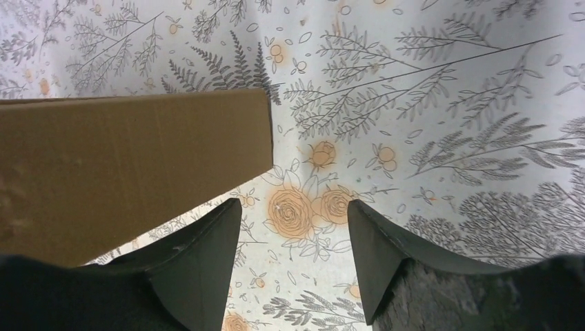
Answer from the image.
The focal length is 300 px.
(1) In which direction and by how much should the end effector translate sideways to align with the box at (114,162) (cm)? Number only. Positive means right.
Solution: -7.6
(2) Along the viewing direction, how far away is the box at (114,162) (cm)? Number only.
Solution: 12.6
